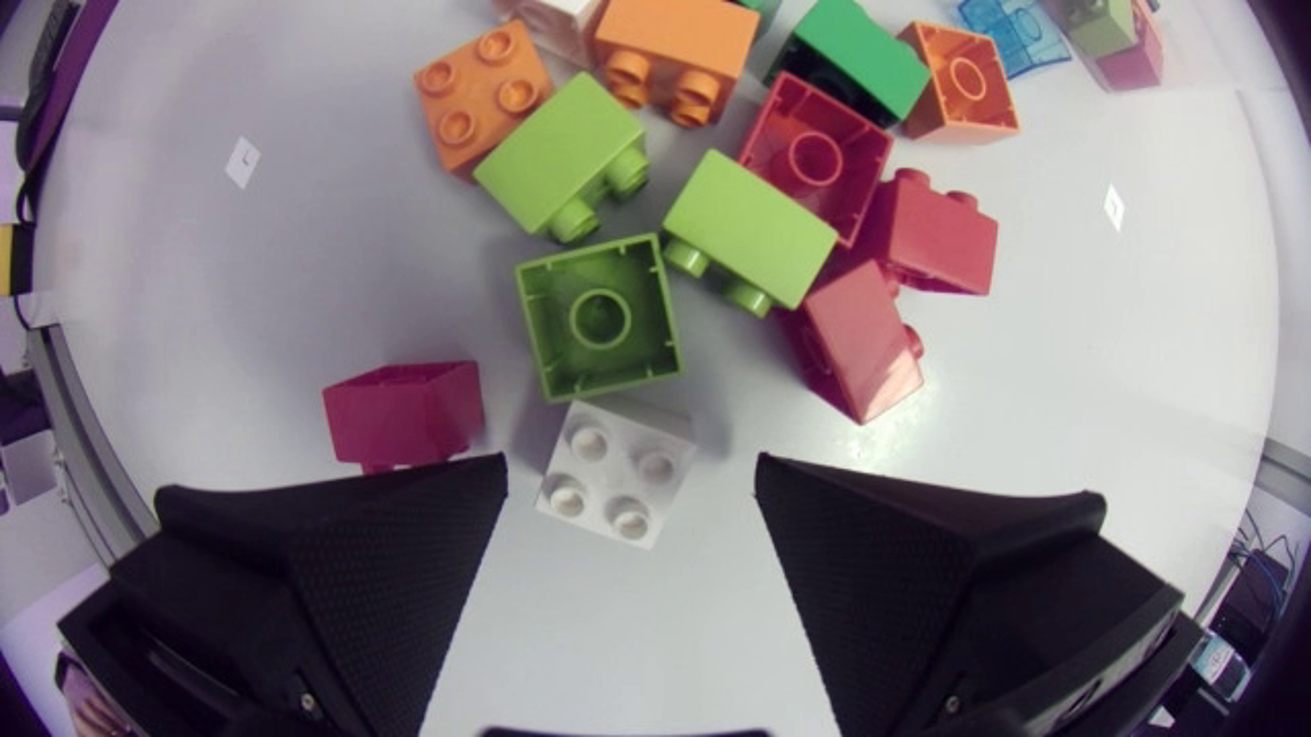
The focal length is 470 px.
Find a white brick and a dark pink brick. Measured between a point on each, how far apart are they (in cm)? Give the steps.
White brick: pixel (613, 471), depth ≈ 10.8 cm
Dark pink brick: pixel (400, 410), depth ≈ 9.3 cm
Gap across the image ≈ 4.9 cm
Depth gap = 10.8 - 9.3 = 1.5 cm
Distance = √(gap across the image² + depth gap²) = √(4.9² + 1.5²) = 5.1 cm
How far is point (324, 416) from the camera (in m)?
0.127
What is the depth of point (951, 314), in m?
0.118
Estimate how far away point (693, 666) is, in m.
0.138
